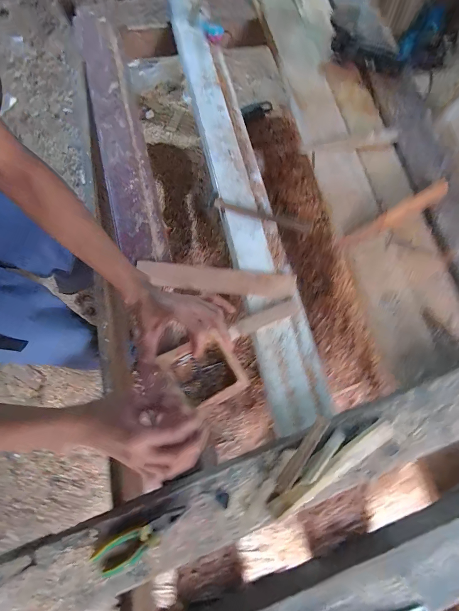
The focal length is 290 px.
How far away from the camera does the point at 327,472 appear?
538mm

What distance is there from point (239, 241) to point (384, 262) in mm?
374

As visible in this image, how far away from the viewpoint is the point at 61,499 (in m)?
1.111

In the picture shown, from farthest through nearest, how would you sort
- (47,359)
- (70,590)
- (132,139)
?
(132,139)
(47,359)
(70,590)

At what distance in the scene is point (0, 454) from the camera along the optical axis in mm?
1178

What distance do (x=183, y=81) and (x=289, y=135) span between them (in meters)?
0.714

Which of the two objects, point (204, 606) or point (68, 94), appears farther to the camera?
point (68, 94)

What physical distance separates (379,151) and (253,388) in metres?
0.879

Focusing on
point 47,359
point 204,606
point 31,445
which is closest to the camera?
point 31,445

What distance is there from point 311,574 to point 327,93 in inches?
51.32

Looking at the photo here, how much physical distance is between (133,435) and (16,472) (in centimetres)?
123.2

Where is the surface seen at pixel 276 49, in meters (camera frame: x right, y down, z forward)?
(0.169, -0.916, 1.031)

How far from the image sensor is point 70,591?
0.490m

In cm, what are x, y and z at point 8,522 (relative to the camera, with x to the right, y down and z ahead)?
(-82.9, 81.7, 108.2)

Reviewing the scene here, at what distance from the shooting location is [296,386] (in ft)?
2.170

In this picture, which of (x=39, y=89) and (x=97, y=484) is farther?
(x=39, y=89)

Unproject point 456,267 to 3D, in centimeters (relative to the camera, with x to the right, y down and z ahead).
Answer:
(57.8, -9.8, 73.5)

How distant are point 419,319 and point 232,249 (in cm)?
50.3

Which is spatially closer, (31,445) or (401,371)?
(31,445)

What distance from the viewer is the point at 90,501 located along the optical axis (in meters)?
1.105

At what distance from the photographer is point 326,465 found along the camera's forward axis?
1.787 feet

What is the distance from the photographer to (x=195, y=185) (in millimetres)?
1339

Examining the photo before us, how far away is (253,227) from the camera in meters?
0.773
